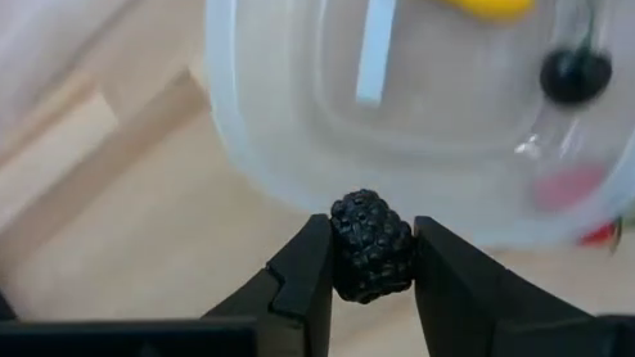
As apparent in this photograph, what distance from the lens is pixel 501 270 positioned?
0.238ft

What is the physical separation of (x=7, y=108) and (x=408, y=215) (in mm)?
257

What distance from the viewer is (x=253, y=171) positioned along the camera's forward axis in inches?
9.19

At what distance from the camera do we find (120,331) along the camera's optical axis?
0.037 metres

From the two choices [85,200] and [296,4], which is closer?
[296,4]

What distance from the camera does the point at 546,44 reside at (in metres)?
0.186

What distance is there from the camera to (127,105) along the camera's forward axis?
0.808 ft

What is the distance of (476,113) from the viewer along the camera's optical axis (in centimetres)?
19.8

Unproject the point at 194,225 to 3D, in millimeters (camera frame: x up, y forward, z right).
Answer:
(-27, 249, -72)

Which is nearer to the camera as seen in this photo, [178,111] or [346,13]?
[346,13]

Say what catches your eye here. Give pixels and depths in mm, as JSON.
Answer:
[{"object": "small dark blackberry", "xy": [370, 247], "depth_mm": 103}, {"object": "tupperware", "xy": [265, 147], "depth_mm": 228}]

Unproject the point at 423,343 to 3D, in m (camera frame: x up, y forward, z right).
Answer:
(-0.090, 0.228, 0.058)

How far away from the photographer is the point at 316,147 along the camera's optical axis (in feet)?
0.713

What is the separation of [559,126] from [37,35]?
297mm

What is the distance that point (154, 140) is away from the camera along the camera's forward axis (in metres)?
0.246

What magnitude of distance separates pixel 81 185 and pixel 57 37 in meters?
0.090

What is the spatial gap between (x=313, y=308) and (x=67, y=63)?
0.252 m
